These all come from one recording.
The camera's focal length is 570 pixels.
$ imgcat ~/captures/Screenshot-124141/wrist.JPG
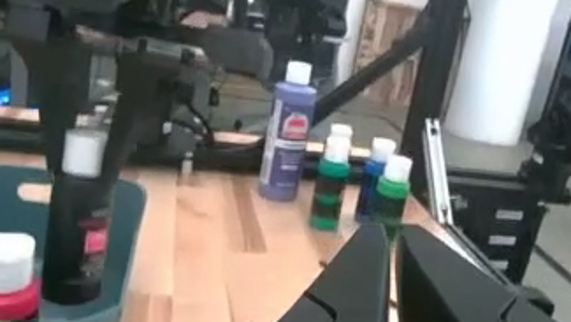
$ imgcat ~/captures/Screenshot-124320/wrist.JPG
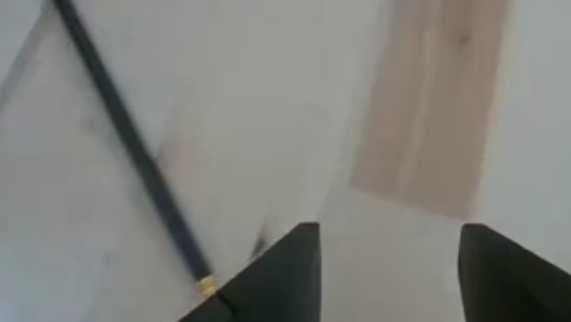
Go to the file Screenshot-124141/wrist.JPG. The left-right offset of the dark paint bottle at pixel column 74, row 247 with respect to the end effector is 170 millimetres left.
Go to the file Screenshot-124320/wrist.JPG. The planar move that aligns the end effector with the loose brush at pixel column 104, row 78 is 77 millimetres left and 21 millimetres up.
